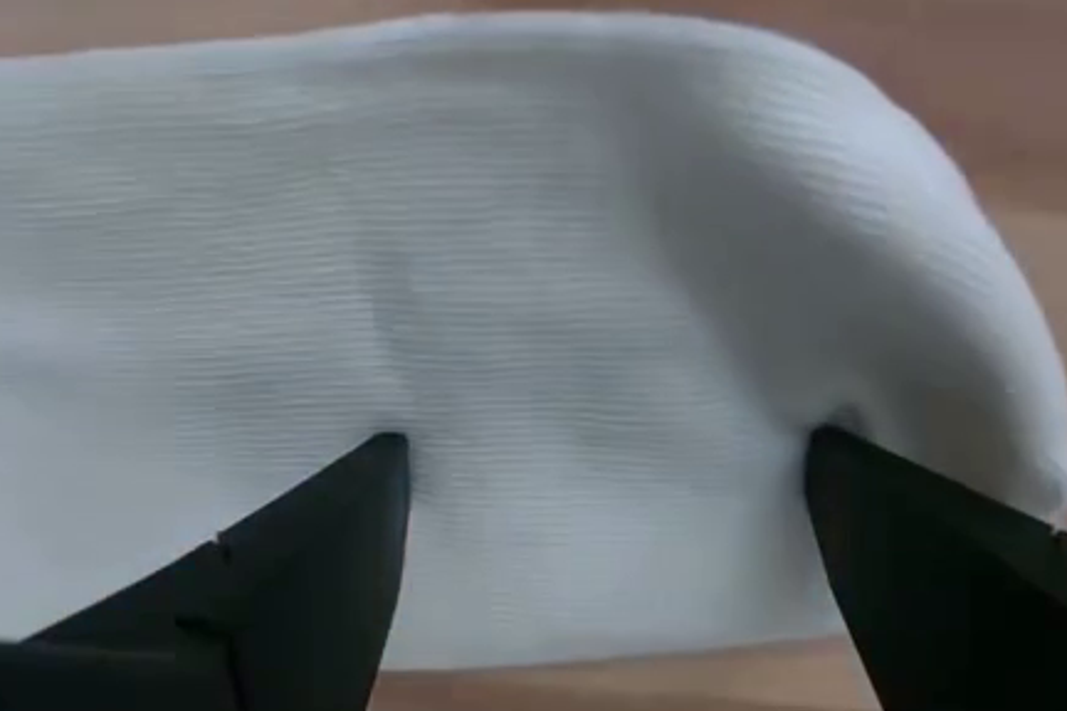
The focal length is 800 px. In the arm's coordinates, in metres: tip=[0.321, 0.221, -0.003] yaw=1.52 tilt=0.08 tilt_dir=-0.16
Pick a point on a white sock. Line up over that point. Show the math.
White sock: at (480, 302)
Spot straight below the gripper: (620, 450)
Offset right in the image: about -0.019 m
Offset up in the image: about 0.022 m
Image right, in the arm's axes = (cos(yaw), sin(yaw)) = (cos(1.52), sin(1.52)) = (0.051, 0.999)
Image up, in the arm's axes = (-sin(yaw), cos(yaw)) = (-0.999, 0.051)
Move = offset right * image right + offset up * image up = -0.019 * (0.051, 0.999) + 0.022 * (-0.999, 0.051) = (-0.023, -0.018) m
Target = tip + move = (0.321, 0.221) + (-0.023, -0.018) = (0.298, 0.203) m
Length of the move = sqrt((-0.023)^2 + (-0.018)^2) = 0.029 m
Lined up to begin with (within 0.02 m)? 0.029 >= 0.02, so no
